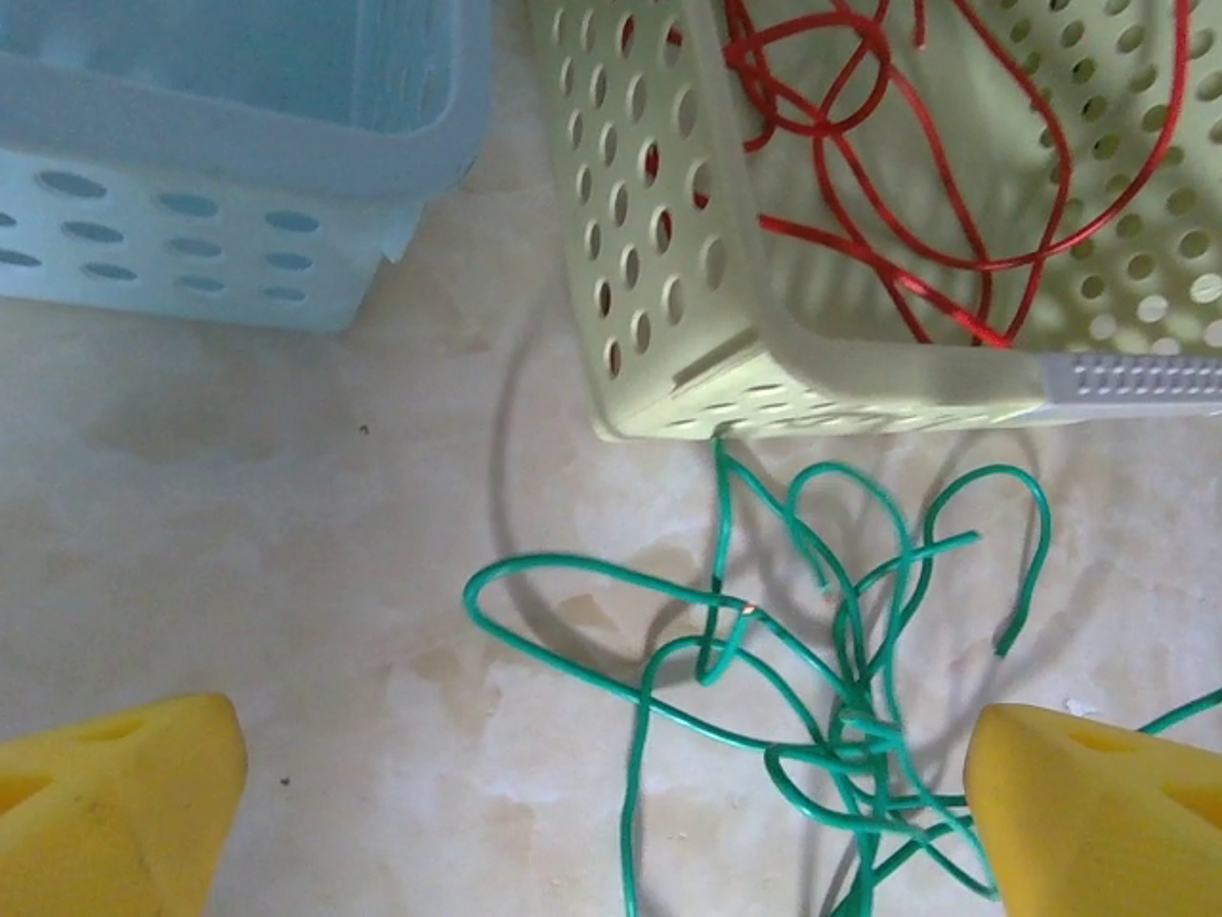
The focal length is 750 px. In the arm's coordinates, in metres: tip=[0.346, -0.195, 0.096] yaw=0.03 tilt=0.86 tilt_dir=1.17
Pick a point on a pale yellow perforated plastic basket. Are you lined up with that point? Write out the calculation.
Pale yellow perforated plastic basket: pixel (650, 247)
Spot straight below the gripper: (443, 722)
Offset right in the picture ≈ 0.024 m
Offset up in the picture ≈ 0.095 m
Picture right, in the arm's axes = (cos(yaw), sin(yaw)) = (cos(0.03), sin(0.03)) = (1.000, 0.030)
Picture up, in the arm's axes = (-sin(yaw), cos(yaw)) = (-0.030, 1.000)
Move = offset right × picture right + offset up × picture up = 0.024 × (1.000, 0.030) + 0.095 × (-0.030, 1.000) = (0.021, 0.096) m
Target = tip + move = (0.346, -0.195) + (0.021, 0.096) = (0.367, -0.099) m
Length of the move = √(0.021² + 0.096²) = 0.098 m
Lined up (within 0.02 m)? 0.098 ≥ 0.02, so no
